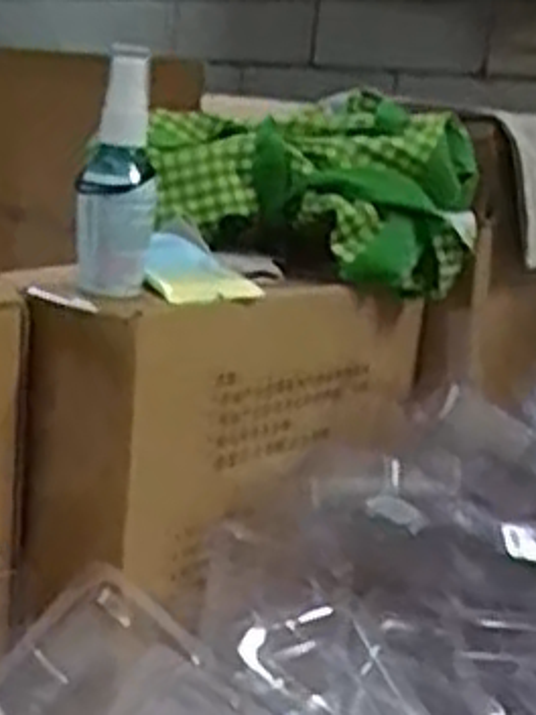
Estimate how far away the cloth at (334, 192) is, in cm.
72.4
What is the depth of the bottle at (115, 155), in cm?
59.8
